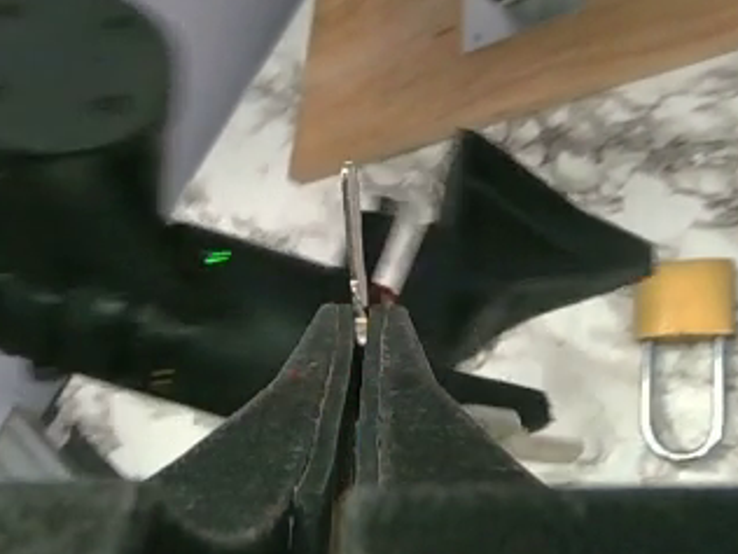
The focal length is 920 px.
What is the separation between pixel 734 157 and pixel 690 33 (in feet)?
0.317

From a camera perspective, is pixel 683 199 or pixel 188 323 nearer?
pixel 188 323

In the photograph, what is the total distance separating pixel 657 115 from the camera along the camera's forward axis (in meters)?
0.590

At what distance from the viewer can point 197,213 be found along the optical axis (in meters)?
0.852

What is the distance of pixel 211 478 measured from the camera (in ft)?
0.270

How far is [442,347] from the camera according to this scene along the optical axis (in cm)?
24.8

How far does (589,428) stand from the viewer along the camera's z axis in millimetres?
538

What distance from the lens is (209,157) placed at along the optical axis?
876mm

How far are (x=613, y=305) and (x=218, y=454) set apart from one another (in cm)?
49.6

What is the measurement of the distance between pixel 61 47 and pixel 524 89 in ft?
1.566

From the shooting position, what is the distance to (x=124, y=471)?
0.771 metres

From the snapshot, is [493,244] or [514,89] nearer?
[493,244]

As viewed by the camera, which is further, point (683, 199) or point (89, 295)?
point (683, 199)

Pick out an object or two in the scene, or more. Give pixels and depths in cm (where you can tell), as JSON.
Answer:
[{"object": "key", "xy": [356, 244]}, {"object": "brass padlock", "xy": [685, 302], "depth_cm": 51.3}]

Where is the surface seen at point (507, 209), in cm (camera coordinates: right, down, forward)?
(4.4, -2.1, 28.6)

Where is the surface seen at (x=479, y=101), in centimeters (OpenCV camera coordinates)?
(8.3, -13.1, 67.4)

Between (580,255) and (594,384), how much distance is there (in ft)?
0.895

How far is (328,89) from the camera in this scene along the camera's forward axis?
78.8cm
